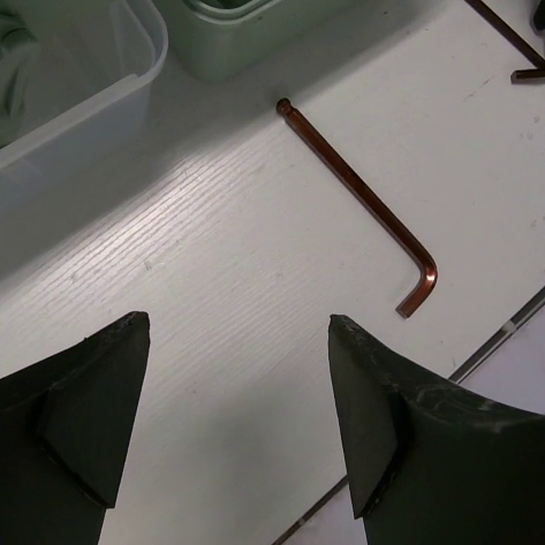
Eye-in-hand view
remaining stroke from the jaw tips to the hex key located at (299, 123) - 21 cm
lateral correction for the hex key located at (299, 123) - right
